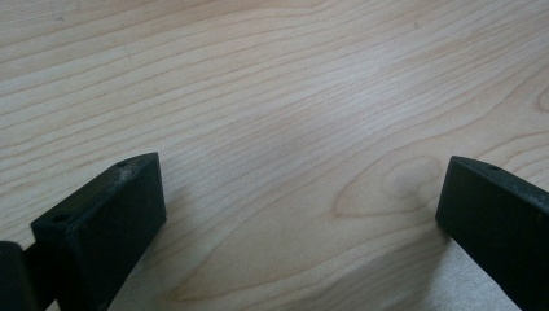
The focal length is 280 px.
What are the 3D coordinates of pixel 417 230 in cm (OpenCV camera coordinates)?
(4.8, 2.5, 9.4)

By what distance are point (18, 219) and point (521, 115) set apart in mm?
193

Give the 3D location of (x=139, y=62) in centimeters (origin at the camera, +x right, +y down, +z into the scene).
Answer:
(-6.0, -4.1, 12.4)

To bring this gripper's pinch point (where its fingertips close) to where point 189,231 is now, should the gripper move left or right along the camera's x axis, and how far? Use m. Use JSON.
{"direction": "left", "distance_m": 0.038}

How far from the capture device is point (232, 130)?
110mm

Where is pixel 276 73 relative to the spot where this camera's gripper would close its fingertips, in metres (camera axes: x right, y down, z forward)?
(-0.009, -0.043, 0.008)

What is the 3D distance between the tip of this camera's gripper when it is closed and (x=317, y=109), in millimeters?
27

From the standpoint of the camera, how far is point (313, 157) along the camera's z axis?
10.5 cm

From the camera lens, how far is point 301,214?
0.315ft

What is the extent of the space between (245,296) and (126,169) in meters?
0.051

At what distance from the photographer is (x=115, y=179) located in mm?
68

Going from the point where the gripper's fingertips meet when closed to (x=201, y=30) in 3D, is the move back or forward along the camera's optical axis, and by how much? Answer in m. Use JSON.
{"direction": "forward", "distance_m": 0.019}

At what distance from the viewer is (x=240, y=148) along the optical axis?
0.350ft

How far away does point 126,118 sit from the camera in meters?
0.112

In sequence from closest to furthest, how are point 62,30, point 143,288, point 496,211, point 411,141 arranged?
point 496,211 → point 143,288 → point 411,141 → point 62,30

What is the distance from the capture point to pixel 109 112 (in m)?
0.113

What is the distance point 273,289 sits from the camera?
3.40 inches

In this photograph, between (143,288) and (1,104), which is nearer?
(143,288)

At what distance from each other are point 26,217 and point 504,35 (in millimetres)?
213

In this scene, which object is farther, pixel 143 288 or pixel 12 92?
pixel 12 92

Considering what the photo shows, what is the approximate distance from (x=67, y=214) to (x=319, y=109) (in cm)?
8.9

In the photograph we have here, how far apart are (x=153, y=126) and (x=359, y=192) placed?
82 mm

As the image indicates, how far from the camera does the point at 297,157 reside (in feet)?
0.345

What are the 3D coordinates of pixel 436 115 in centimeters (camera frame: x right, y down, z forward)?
(6.6, -1.6, 11.3)

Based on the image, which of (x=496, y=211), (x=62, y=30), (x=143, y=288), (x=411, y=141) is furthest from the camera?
(x=62, y=30)

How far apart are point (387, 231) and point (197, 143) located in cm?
7.5

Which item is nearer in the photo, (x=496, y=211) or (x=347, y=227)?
(x=496, y=211)
